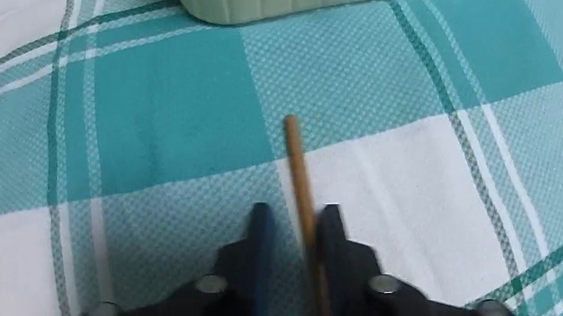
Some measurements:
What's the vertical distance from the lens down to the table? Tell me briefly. The camera is 12.8 cm above the table.
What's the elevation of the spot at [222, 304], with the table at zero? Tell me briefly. The spot at [222, 304] is 4.3 cm above the table.
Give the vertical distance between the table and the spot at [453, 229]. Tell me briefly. Relative to the table, the height of the spot at [453, 229] is 0.0 cm.
